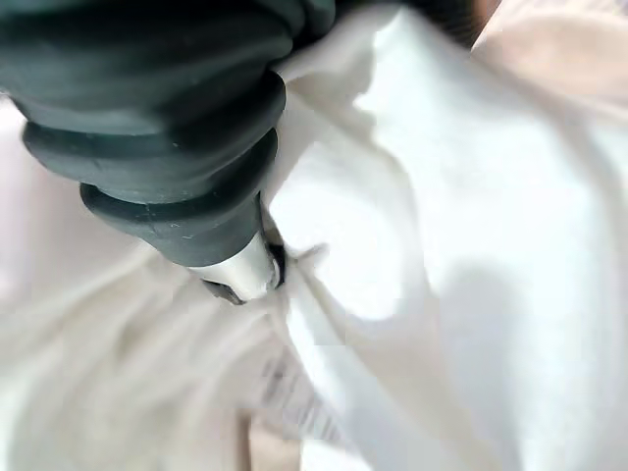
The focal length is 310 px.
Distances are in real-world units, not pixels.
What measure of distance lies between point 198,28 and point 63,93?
0.079 ft

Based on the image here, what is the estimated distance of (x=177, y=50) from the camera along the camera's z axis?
0.05 m

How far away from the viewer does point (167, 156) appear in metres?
0.06

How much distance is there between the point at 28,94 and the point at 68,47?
1.2 cm

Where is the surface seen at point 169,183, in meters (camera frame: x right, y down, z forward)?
(-0.027, -0.014, 0.066)

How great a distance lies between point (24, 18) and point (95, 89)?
16 millimetres

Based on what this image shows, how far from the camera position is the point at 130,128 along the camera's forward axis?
0.187ft

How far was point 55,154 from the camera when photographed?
0.06 metres

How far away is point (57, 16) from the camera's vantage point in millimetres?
45

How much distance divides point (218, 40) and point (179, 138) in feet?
0.06

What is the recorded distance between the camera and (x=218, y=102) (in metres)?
0.06

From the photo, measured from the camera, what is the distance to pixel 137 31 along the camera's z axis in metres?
0.05

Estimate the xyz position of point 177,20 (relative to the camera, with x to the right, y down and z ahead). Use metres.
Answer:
(-0.020, -0.037, 0.050)

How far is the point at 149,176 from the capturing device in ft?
0.21

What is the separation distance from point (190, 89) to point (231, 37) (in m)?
0.01

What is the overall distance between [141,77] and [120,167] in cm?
1.9

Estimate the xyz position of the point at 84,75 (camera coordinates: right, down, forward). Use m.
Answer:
(-0.033, -0.027, 0.047)

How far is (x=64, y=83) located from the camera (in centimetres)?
4.8
